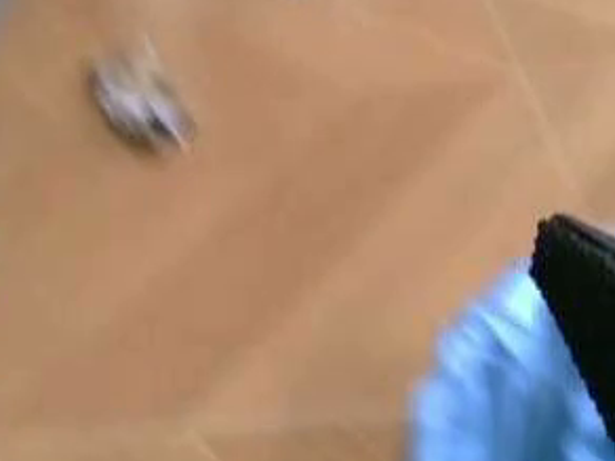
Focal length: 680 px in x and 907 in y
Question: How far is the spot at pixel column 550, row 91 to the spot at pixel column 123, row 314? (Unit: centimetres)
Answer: 53.4cm.

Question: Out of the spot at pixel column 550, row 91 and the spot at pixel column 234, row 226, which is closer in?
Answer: The spot at pixel column 234, row 226.

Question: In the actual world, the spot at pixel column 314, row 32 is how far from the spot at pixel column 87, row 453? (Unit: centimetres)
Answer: 56.1cm.

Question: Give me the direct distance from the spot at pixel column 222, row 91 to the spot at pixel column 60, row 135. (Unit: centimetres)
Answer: 21.3cm.

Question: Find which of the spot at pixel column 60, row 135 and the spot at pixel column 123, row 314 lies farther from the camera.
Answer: The spot at pixel column 60, row 135.

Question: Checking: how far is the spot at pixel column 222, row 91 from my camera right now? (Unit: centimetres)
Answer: 87.7cm.

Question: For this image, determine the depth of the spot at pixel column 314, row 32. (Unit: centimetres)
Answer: 95.4cm.

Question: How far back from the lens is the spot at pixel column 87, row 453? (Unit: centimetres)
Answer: 55.7cm.

